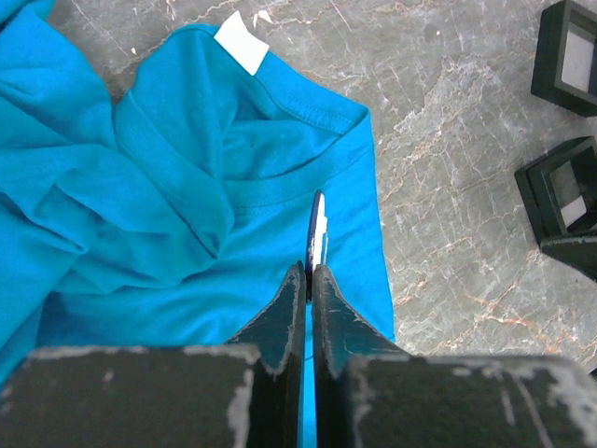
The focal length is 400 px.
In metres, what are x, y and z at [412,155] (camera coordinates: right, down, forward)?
(0.076, -0.046, 0.265)

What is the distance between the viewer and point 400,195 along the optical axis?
0.26 metres

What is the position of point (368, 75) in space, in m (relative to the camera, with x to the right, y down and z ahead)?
(0.045, -0.094, 0.254)

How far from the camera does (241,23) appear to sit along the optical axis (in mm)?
206

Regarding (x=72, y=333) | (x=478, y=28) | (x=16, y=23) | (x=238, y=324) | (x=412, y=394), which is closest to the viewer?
(x=412, y=394)

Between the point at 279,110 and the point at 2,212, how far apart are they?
13.7 cm

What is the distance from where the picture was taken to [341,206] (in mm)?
239

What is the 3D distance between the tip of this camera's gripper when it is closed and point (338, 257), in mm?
94

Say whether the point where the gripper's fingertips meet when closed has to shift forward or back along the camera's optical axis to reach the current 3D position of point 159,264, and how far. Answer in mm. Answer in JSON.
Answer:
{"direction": "forward", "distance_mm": 35}

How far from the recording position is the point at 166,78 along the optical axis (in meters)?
0.19

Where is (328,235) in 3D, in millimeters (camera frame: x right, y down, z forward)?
(18, 7, 240)

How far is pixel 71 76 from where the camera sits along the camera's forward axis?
157 millimetres

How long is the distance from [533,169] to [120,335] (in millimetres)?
289

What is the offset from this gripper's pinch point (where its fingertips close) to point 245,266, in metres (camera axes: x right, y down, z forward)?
(-0.033, 0.004, 0.072)

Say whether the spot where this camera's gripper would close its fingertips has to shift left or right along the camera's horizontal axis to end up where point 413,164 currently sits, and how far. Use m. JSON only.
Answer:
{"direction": "right", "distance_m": 0.072}

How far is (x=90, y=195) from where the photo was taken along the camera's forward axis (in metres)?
0.17

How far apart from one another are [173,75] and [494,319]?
268 mm

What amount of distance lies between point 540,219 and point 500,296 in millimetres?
66

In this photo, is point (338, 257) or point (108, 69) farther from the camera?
point (338, 257)

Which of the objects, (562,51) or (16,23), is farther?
(562,51)

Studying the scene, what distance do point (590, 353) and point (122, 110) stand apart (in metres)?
0.39

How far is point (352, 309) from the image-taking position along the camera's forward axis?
0.10 meters

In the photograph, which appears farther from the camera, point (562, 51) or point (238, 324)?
point (562, 51)

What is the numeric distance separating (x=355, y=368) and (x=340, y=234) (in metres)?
0.21

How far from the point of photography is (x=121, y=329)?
0.20m

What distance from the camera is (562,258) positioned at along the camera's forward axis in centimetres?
27.4

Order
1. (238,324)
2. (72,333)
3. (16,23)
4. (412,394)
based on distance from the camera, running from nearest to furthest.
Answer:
(412,394) < (16,23) < (72,333) < (238,324)
